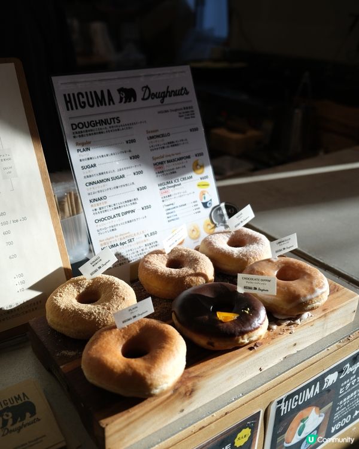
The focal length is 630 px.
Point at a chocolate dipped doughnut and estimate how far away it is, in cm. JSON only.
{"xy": [219, 316], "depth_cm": 63.3}
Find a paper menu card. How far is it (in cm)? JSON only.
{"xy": [138, 157], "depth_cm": 79.6}
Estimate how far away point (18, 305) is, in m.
0.709
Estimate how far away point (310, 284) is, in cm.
69.5
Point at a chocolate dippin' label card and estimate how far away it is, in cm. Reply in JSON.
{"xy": [256, 284], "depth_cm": 67.5}
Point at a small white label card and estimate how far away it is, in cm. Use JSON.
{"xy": [133, 312], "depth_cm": 62.4}
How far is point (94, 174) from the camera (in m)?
0.760
